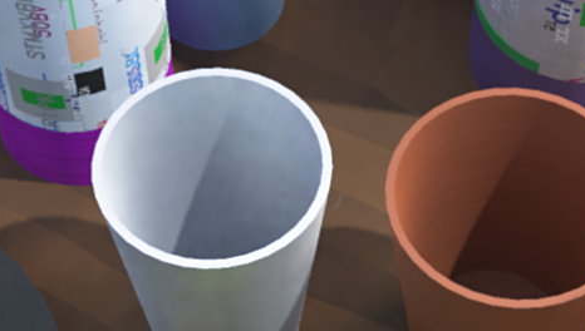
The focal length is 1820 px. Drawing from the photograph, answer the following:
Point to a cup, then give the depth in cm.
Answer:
[216, 201], 70.9 cm

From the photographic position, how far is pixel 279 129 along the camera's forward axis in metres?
0.664

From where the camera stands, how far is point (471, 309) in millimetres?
616

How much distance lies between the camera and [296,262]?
2.093ft

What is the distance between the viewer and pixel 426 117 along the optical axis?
65.0 centimetres

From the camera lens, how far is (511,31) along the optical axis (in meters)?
0.734

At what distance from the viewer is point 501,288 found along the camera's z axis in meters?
0.728

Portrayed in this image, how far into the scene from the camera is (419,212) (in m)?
0.679
